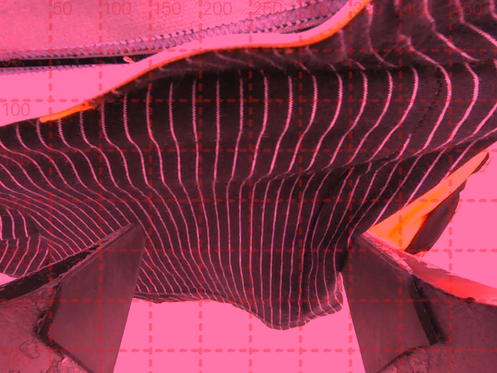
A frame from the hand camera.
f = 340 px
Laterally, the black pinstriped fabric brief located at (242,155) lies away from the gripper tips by 0.2 cm to the right.
